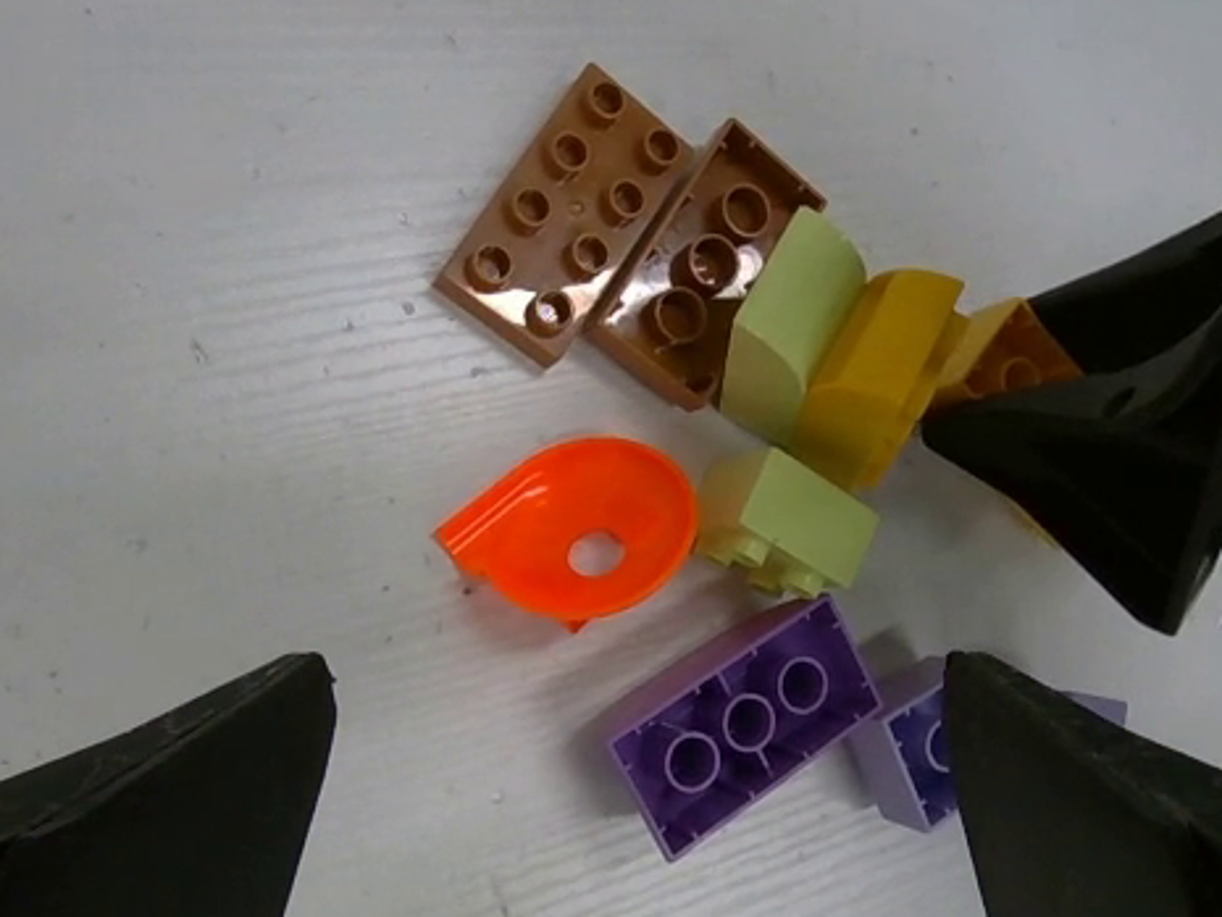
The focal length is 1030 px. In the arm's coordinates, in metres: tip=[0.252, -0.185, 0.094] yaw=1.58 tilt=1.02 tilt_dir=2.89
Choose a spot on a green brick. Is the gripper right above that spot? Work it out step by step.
Green brick: pixel (810, 285)
Going straight down, the gripper lands at: (492, 665)
Gap right in the picture ≈ 0.056 m
Gap up in the picture ≈ 0.079 m
Picture right, in the arm's axes = (cos(yaw), sin(yaw)) = (cos(1.58), sin(1.58)) = (-0.009, 1.000)
Picture up, in the arm's axes = (-sin(yaw), cos(yaw)) = (-1.000, -0.009)
Move = gap right · picture right + gap up · picture up = 0.056 · (-0.009, 1.000) + 0.079 · (-1.000, -0.009) = (-0.080, 0.055) m
Goal = tip + move = (0.252, -0.185) + (-0.080, 0.055) = (0.172, -0.130) m
Distance to move = √((-0.080)² + 0.055²) = 0.097 m
Lined up (within 0.02 m)? 0.097 ≥ 0.02, so no
